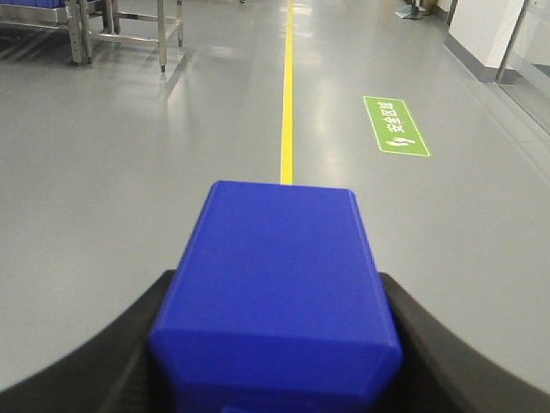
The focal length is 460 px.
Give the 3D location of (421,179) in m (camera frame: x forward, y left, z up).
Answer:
(2.141, -0.683, 0.126)

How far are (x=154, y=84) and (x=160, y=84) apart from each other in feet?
0.122

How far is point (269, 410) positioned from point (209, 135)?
223.8 centimetres

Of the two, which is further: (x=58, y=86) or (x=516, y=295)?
(x=58, y=86)

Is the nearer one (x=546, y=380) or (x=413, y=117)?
(x=546, y=380)

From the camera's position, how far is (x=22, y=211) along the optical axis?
1.648 m

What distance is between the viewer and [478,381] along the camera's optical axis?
73 millimetres

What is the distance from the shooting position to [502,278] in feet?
5.381

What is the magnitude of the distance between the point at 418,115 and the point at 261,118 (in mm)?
980

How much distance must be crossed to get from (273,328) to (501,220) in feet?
6.850

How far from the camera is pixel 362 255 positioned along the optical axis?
0.111 m

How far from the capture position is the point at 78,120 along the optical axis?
225.5 centimetres

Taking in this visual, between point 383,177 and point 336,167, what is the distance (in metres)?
0.218

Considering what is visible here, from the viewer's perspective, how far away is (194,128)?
2317 millimetres

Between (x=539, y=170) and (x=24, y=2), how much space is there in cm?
289.1

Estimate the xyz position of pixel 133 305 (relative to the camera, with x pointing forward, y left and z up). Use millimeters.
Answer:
(100, 30, -21)

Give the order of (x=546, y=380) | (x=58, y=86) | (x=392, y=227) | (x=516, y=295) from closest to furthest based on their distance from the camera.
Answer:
(x=546, y=380) < (x=516, y=295) < (x=392, y=227) < (x=58, y=86)

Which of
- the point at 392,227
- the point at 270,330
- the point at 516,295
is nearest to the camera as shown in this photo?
the point at 270,330

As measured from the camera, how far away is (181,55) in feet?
10.435

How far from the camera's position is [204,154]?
2.111 metres

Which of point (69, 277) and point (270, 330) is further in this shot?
point (69, 277)

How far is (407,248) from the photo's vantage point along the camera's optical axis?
5.626 ft

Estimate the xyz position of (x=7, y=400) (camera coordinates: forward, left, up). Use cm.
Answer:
(6.5, 3.7, -2.7)
